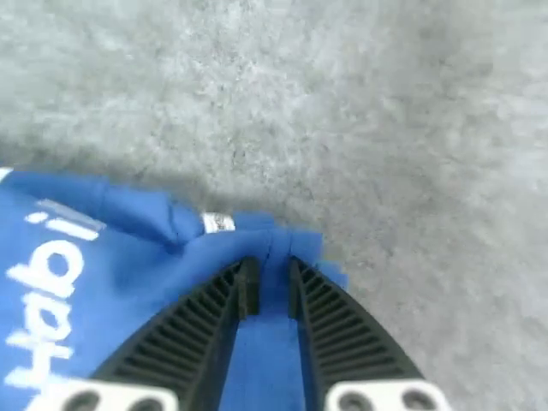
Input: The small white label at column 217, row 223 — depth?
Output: 13.3 cm.
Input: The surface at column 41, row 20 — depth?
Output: 13.2 cm.
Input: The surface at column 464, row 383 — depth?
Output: 17.2 cm.
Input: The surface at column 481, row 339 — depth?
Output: 17.3 cm.
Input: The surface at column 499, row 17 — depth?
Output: 16.7 cm.
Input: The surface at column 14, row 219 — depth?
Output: 10.9 cm.
